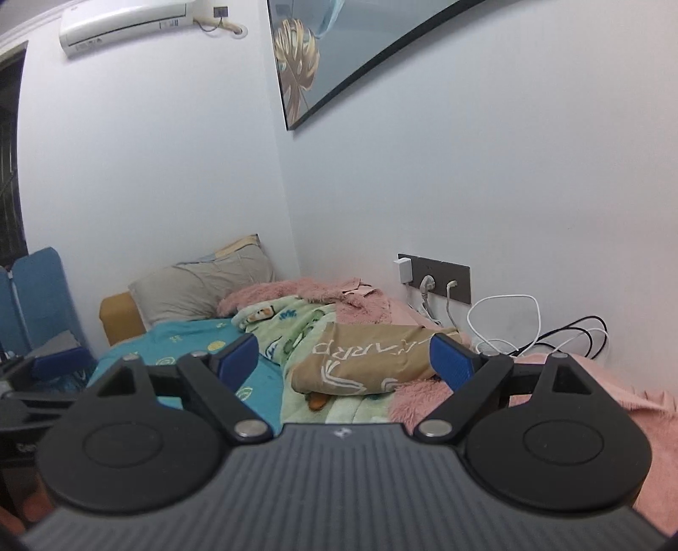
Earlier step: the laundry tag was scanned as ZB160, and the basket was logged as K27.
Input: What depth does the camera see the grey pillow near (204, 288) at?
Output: 130.3 centimeters
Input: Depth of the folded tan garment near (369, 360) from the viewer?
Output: 42.4 centimeters
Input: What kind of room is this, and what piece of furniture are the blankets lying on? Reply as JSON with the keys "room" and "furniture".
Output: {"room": "bedroom", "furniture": "bed"}
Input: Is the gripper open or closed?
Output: Open
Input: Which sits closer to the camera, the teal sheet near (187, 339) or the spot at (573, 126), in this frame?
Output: the spot at (573, 126)
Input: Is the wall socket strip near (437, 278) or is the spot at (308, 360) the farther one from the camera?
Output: the wall socket strip near (437, 278)
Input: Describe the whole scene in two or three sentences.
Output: A bed against pale walls is covered with a teal patterned sheet, a pink fluffy blanket, a green blanket and a tan cloth with white lettering, with a grey pillow at the far end. White and black cables run from a dark socket panel on the wall, and an air conditioner and a framed picture are mounted higher up. A dark gripper with blue-tipped fingers fills the foreground.
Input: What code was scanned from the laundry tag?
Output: ZB160
